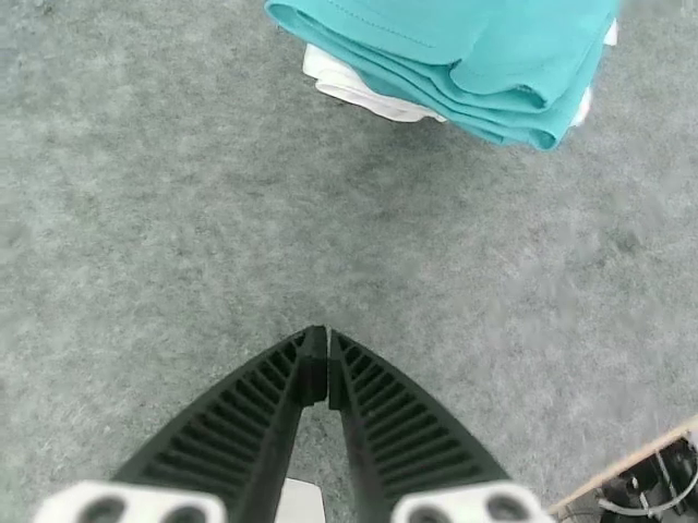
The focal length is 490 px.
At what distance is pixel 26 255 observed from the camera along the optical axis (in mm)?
235

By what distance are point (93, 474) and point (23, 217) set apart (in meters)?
0.126

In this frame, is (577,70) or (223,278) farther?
(223,278)

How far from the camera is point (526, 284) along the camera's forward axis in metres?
0.264

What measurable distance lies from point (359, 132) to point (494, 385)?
0.150 m

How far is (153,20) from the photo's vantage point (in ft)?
0.811

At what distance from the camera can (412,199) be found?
0.850 ft

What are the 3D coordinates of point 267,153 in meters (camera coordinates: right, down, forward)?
(-0.047, -0.056, 0.251)

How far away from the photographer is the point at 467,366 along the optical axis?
25.7 cm

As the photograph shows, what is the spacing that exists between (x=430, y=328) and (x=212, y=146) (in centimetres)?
14.5

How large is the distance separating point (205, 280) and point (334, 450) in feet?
0.344

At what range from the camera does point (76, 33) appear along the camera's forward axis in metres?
0.243

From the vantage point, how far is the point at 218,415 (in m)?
0.099

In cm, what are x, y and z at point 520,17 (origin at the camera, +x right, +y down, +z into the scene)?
(6.8, -10.3, 20.8)

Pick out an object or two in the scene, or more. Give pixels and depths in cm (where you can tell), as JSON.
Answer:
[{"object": "white shirt", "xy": [360, 94], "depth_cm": 24.9}, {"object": "teal shirt", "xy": [458, 55]}]

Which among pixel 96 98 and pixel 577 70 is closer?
pixel 577 70

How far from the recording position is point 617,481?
264 millimetres

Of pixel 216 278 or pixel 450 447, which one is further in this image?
pixel 216 278
